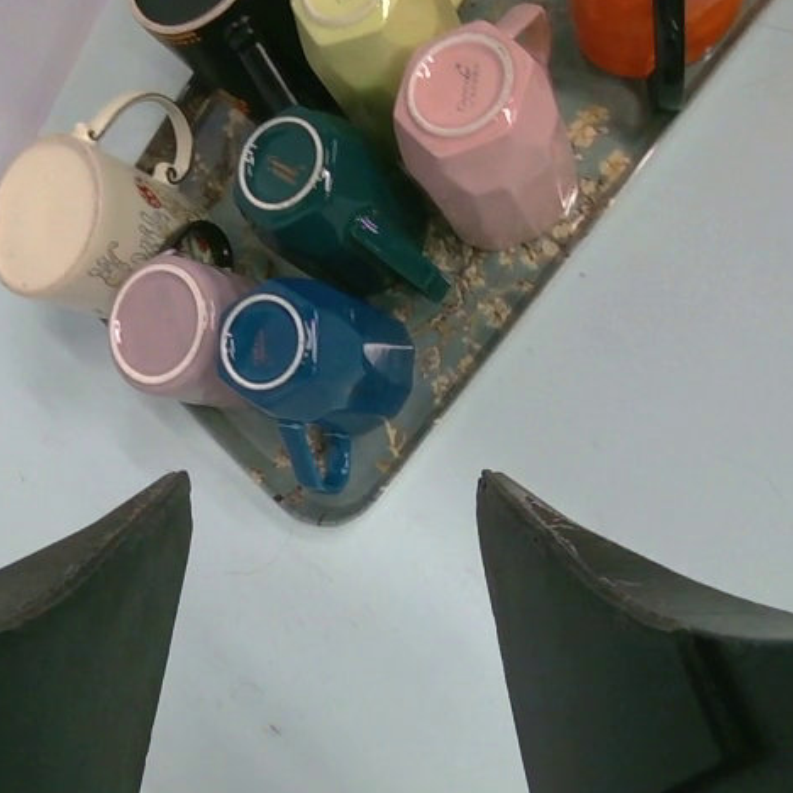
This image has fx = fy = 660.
Horizontal move in the image needed to bring the cream mug at (77, 217) to the dark mug at (307, 349): right.
The horizontal direction the faceted pink mug at (480, 129) must move in the image to reach the cream mug at (77, 217) is left.
The horizontal direction the dark mug at (307, 349) must move in the image to reach the blossom-patterned metal tray at (609, 116) is right.
For the dark mug at (307, 349) versus the cream mug at (77, 217) in the camera frame, the vertical direction is down.
